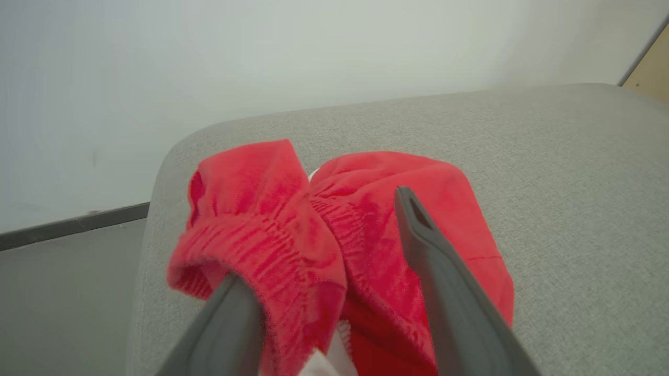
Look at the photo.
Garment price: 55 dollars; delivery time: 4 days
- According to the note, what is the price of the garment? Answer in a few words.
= 55 dollars
- Depth of point (x=113, y=100) from the viewer? I need it in cm. Leave out the unit.
= 47.0
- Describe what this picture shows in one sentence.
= Two dark gripper fingers are at a crumpled red cloth item with ribbed edges, on a grey surface with rounded corners in front of a pale wall.
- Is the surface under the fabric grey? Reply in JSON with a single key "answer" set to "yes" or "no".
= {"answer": "yes"}
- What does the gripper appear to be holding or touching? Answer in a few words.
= A red piece of fabric
- Find which of point (x=125, y=214) and the wall at (x=261, y=52) lies farther from the camera.
= point (x=125, y=214)
